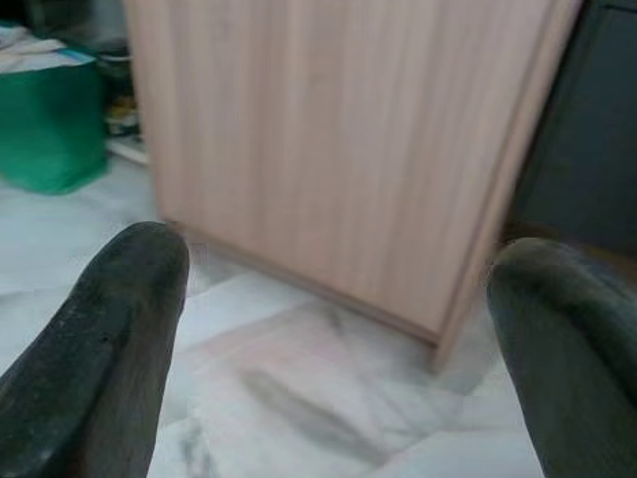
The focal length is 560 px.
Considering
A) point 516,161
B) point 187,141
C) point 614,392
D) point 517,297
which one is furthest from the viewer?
point 187,141

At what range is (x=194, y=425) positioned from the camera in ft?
2.72

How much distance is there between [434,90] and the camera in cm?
66.0

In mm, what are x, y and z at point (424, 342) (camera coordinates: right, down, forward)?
(187, 183, 989)

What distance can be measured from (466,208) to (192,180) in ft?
1.56

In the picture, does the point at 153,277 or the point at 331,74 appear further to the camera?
the point at 331,74

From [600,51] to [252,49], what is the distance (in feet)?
1.47

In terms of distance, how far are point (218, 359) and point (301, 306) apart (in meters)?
0.19

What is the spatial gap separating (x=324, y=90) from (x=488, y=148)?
0.22m

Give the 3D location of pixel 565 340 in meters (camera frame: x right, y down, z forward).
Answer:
(0.034, 0.014, 0.077)

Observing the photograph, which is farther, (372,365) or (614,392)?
(372,365)

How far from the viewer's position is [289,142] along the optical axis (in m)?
0.81

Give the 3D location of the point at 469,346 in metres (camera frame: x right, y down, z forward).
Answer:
(0.269, 0.192, 0.999)

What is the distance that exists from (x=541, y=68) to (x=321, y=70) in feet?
0.87

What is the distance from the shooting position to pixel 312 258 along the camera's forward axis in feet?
3.04

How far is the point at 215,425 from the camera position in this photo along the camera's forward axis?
832 mm

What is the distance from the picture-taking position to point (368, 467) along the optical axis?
803 mm

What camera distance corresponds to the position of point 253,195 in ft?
2.98

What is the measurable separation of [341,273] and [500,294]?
813mm

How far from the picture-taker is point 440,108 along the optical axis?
67.0 cm

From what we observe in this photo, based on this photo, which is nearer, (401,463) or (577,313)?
(577,313)

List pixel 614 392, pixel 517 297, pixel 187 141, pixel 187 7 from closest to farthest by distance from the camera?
pixel 614 392 → pixel 517 297 → pixel 187 7 → pixel 187 141

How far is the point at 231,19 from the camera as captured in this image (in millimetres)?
738
